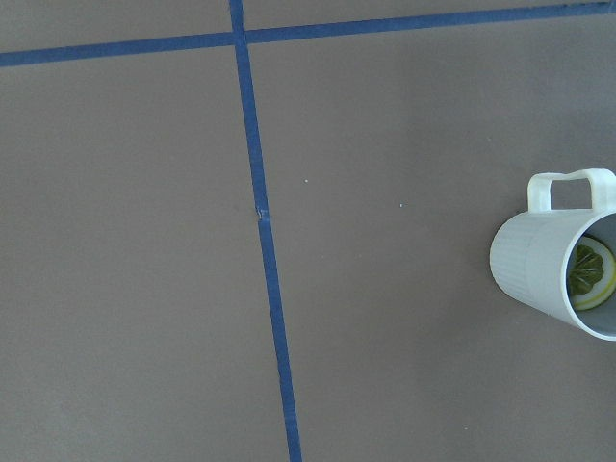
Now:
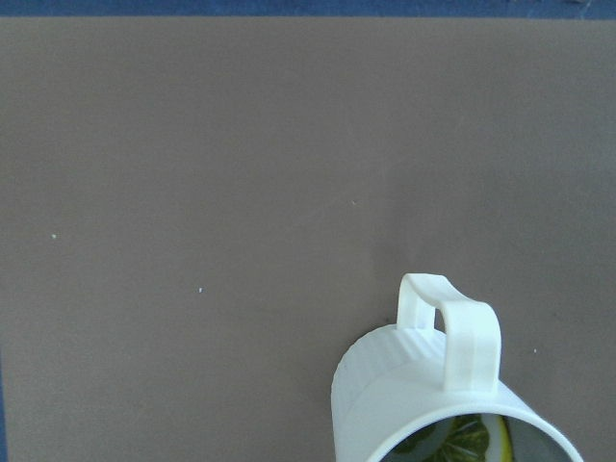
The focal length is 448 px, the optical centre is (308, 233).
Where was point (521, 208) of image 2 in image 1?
[589, 132]
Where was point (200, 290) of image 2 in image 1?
[401, 205]
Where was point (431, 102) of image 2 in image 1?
[530, 72]
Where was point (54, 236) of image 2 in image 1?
[306, 180]
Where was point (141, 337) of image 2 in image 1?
[366, 240]
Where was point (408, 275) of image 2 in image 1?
[536, 175]
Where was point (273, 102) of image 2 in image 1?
[437, 80]
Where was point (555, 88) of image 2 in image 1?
[600, 57]
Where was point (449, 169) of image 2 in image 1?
[545, 112]
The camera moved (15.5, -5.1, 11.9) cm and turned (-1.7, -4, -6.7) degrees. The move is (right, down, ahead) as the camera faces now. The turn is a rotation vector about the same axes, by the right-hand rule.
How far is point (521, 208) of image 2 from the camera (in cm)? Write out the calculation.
Same point in image 1: (589, 132)
Lens distortion: small
With the camera's turn undone = (589, 132) rotated by (1.7, 4, 6.7) degrees = (648, 150)
Parallax in x = 648 - 521 = 127 px
Pixels from centre = 648 - 308 = 340 px
Depth = (focal length * move right - pixels from centre * move ahead) / parallax = (448 * 15.5 - 340 * 11.9) / 127 = (6944 - 4046) / 127 = 2898 / 127 = 22.8 cm
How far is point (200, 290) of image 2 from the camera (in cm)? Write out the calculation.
Same point in image 1: (401, 205)
Lens distortion: small
With the camera's turn undone = (401, 205) rotated by (1.7, 4, 6.7) degrees = (438, 204)
Parallax in x = 438 - 200 = 238 px
Pixels from centre = 438 - 308 = 130 px
Depth = (focal length * move right - pixels from centre * move ahead) / parallax = (448 * 15.5 - 130 * 11.9) / 238 = (6944 - 1547) / 238 = 5397 / 238 = 22.7 cm
